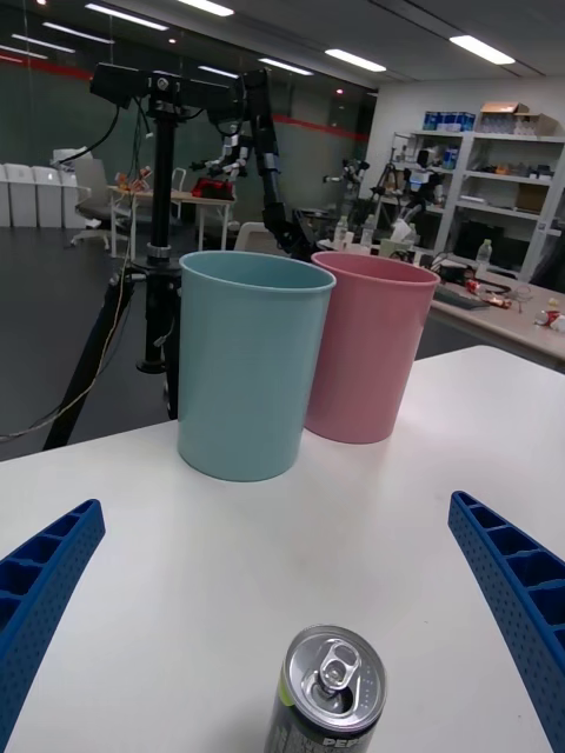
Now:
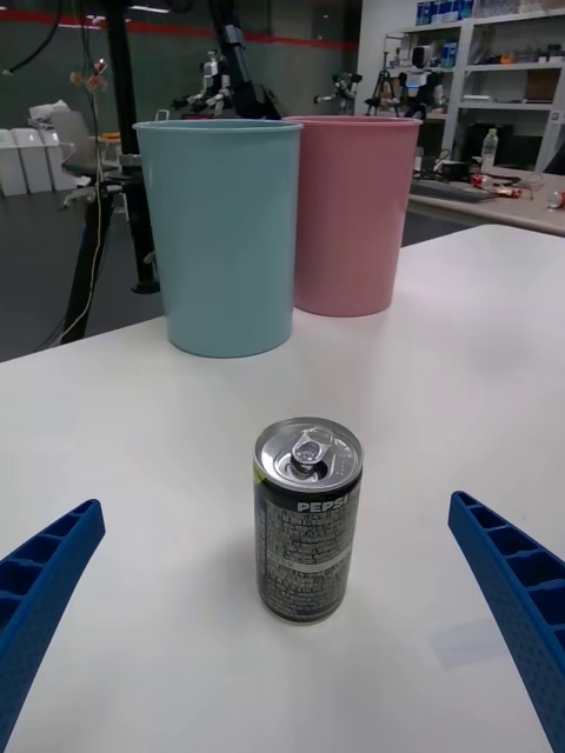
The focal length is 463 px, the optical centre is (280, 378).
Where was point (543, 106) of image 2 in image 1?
[531, 216]
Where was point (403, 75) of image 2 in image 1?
[407, 171]
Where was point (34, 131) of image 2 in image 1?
[54, 171]
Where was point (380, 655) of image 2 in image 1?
out of view
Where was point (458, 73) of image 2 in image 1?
[457, 176]
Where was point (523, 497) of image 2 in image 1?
[518, 688]
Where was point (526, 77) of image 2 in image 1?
[518, 188]
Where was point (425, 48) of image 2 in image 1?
[429, 152]
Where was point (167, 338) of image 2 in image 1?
[177, 448]
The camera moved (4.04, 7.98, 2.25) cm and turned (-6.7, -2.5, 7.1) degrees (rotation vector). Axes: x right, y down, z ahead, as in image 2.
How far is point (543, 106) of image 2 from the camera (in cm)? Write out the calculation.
Match in image 1: (531, 216)
Lens distortion: small
Corrected for the turn = (531, 216) rotated by (6.7, 2.5, -7.1) degrees = (545, 113)
Parallax in y = 113 - 106 = 7 px, too small to triangulate
Estimated depth ≈ 584.1 cm
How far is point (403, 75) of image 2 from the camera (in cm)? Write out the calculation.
Match in image 1: (407, 171)
Lens distortion: small
Corrected for the turn = (407, 171) rotated by (6.7, 2.5, -7.1) degrees = (406, 82)
Parallax in y = 82 - 75 = 7 px, too small to triangulate
Estimated depth ≈ 582.4 cm
